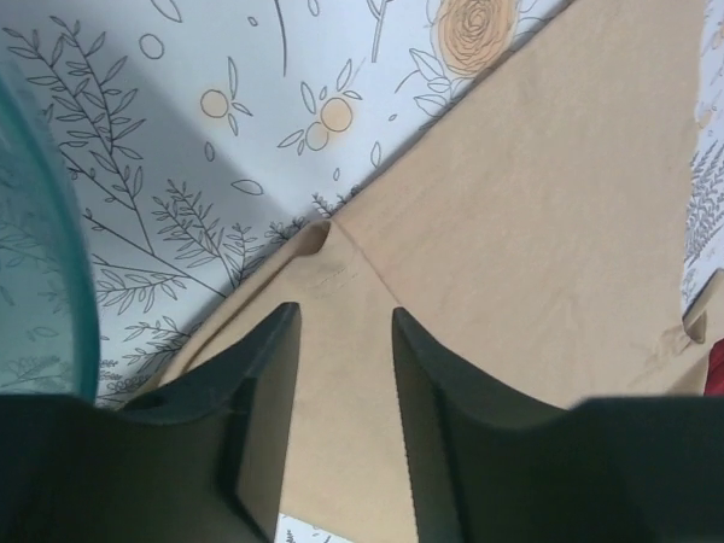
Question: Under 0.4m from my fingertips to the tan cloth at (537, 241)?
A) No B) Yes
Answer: B

